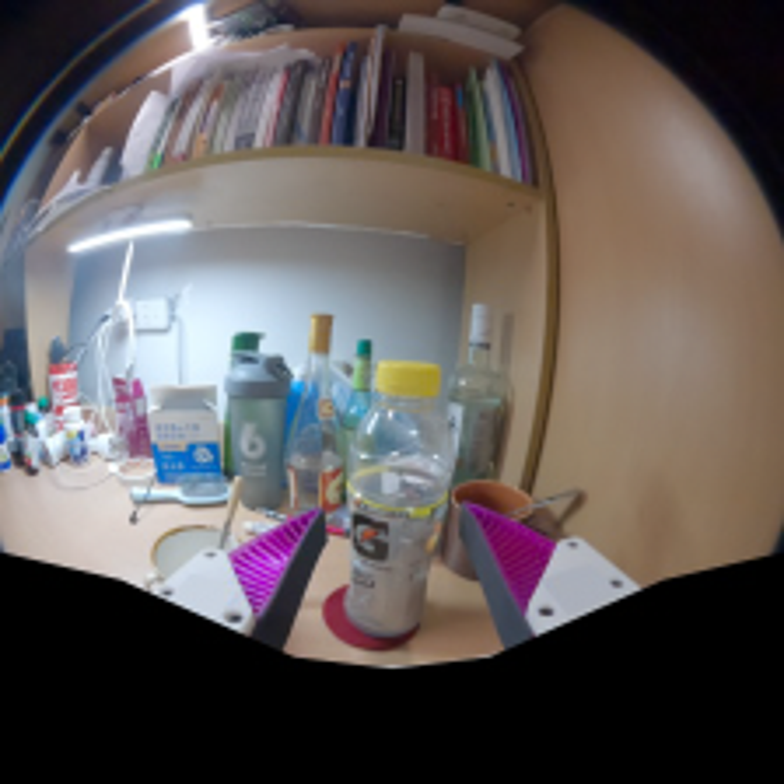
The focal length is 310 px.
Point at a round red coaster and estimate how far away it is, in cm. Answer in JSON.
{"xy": [334, 610], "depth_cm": 22.7}
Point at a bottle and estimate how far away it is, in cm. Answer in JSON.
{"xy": [400, 460], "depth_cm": 16.1}
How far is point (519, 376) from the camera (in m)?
0.39
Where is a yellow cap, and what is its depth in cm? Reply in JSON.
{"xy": [407, 379], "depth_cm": 16.6}
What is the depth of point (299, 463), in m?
0.38
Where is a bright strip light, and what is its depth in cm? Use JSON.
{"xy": [162, 225], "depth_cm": 30.6}
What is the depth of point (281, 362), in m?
0.40
